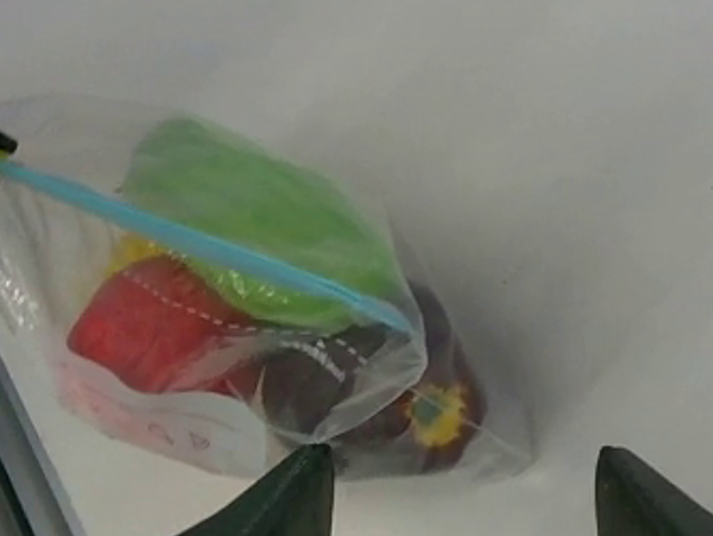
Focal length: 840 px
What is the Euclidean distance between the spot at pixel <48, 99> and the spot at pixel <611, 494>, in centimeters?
Close to 48.0 centimeters.
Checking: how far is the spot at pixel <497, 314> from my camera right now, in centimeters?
It's about 34.2 centimeters away.
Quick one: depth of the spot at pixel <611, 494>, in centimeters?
About 12.8 centimeters.
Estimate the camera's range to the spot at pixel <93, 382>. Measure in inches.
11.5 inches from the camera.
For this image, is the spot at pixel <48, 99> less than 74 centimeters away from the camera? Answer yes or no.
yes
